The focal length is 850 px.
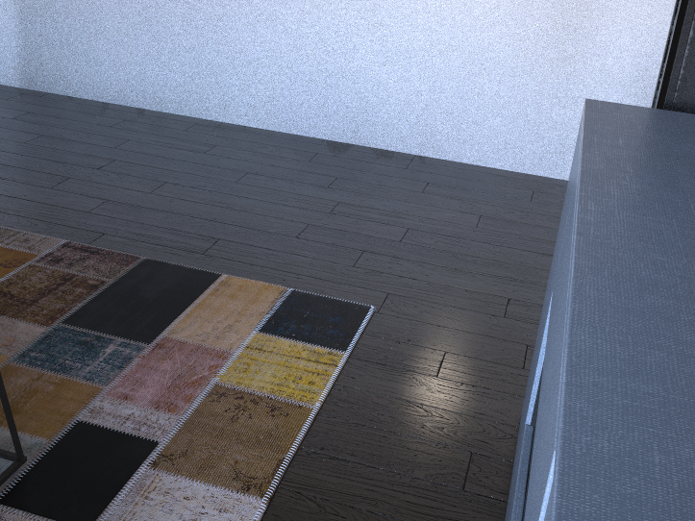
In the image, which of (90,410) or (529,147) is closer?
(90,410)

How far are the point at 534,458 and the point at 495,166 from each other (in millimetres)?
3291

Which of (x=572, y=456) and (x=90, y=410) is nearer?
(x=572, y=456)

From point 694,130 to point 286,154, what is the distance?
259 cm

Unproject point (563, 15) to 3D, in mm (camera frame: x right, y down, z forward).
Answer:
(989, -1119, 3874)

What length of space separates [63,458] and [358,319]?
3.33 feet

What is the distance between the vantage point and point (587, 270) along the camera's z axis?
3.38ft

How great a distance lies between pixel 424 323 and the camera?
2.67 m

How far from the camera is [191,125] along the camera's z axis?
14.5ft

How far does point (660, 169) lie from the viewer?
146 cm

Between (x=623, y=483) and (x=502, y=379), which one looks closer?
(x=623, y=483)

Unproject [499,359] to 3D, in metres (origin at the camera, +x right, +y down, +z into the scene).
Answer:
(0.44, 0.29, 2.51)

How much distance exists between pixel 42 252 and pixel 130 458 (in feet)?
3.82

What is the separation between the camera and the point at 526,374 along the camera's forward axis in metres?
2.45

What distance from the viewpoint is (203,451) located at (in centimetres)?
197

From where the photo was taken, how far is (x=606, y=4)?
3808 mm

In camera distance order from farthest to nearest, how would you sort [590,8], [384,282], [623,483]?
[590,8] → [384,282] → [623,483]

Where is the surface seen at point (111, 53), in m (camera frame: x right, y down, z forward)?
(-1.28, -1.12, 4.55)

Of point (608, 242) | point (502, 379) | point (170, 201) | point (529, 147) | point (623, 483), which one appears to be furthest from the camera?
point (529, 147)

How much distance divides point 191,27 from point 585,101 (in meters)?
2.94

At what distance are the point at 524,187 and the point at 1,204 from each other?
7.48 ft

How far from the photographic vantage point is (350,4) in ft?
13.5

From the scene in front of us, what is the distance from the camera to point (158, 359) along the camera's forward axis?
231 cm
